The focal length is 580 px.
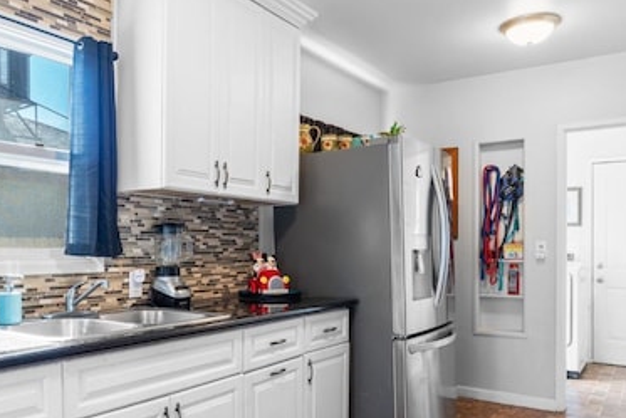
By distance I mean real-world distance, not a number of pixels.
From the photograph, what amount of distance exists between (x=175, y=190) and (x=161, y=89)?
435mm

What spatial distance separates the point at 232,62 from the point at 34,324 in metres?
1.53

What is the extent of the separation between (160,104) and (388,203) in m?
1.33

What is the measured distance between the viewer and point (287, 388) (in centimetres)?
259

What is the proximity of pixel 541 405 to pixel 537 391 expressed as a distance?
97 mm

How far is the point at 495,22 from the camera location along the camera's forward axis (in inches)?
148

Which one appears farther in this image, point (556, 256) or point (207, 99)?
point (556, 256)

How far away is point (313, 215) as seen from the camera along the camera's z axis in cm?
339

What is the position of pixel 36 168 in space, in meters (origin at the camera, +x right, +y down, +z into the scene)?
(-1.16, -0.17, 2.31)

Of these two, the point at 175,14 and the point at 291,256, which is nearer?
the point at 175,14

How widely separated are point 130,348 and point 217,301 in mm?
1281

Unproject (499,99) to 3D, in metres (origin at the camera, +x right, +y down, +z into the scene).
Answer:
(1.45, -0.85, 4.76)

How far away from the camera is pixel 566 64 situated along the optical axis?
4.53 m

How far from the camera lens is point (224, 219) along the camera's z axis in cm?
324

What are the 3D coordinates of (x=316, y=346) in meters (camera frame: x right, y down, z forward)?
(0.01, 0.69, 2.84)

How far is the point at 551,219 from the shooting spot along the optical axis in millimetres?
4502

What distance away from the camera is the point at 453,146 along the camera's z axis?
16.0 ft

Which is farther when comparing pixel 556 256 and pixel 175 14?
pixel 556 256

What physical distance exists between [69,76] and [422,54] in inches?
105

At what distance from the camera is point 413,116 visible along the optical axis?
16.7ft

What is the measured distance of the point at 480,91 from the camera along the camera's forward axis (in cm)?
483

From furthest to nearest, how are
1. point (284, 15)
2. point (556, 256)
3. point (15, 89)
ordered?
point (556, 256) → point (284, 15) → point (15, 89)

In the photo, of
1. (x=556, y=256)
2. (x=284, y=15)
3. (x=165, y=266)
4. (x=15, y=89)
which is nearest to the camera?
(x=15, y=89)
